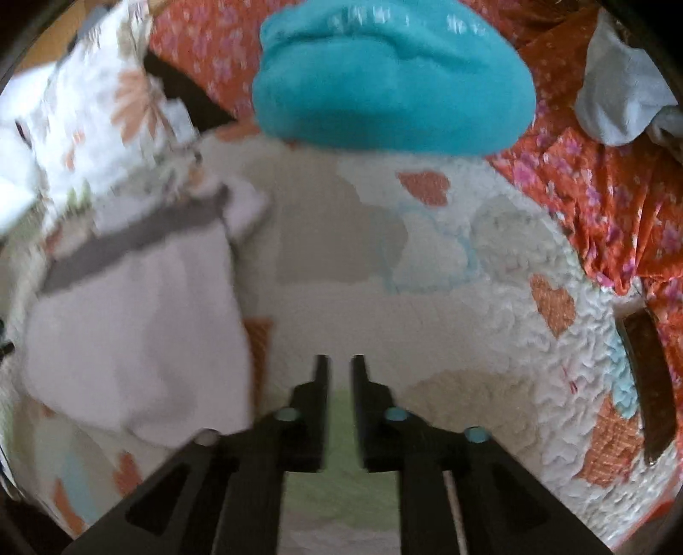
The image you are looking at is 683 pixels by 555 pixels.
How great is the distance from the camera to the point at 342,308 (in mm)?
187

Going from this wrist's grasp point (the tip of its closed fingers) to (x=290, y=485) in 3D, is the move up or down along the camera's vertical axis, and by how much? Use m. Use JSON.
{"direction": "down", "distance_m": 0.077}

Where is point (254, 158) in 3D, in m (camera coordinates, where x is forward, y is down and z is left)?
(0.280, -0.166, 0.101)

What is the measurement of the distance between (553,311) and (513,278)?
1.92 inches

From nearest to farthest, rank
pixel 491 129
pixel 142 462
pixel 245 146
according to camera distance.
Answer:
pixel 142 462 → pixel 491 129 → pixel 245 146

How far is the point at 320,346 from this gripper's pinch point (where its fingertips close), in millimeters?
46

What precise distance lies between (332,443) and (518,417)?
125 mm

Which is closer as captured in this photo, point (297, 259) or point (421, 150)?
point (297, 259)

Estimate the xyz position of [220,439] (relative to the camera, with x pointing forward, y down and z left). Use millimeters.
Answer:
(65, 44, 35)

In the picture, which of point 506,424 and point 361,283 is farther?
point 361,283

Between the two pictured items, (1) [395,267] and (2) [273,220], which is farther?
(2) [273,220]

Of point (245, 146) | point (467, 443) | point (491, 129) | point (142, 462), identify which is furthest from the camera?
point (245, 146)

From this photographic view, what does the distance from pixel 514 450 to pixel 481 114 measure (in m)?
0.304

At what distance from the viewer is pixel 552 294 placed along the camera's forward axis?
0.173 metres

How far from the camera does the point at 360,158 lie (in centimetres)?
26.3

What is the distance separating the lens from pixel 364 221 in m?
0.225

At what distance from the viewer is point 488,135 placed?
0.718ft

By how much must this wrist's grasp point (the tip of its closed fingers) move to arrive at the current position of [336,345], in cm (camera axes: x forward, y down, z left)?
(4.4, -0.2, 0.2)

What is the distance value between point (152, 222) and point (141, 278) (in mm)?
91

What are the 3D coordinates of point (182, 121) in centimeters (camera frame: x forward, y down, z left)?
(32.6, -30.4, 27.1)

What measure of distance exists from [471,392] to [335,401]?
8.9cm

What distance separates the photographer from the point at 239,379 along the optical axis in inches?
5.34

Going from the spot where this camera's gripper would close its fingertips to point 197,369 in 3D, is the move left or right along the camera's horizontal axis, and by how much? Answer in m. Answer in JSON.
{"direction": "left", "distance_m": 0.083}

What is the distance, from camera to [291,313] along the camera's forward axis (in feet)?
0.612

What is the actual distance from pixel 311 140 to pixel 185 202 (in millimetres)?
158

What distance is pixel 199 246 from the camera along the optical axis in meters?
0.172

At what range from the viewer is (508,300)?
0.178m
